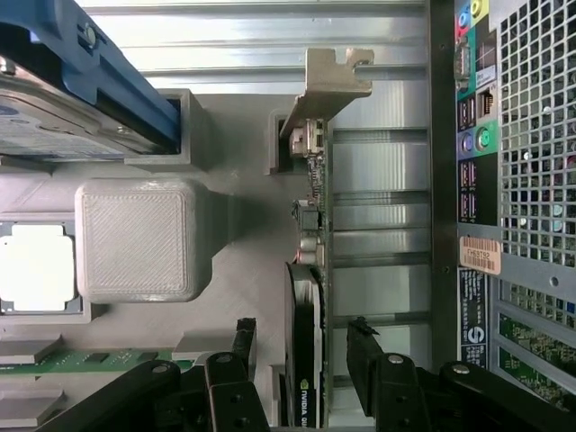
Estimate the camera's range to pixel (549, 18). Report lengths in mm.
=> I'd say 140 millimetres.
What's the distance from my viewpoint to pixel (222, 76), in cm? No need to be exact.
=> Depth: 22 centimetres.
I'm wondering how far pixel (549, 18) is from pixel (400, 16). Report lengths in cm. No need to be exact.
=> approx 10 centimetres
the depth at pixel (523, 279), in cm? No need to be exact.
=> The depth is 16 centimetres.
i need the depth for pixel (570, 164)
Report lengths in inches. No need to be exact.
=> Roughly 5 inches from the viewpoint.
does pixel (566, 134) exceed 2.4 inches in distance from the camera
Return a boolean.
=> True
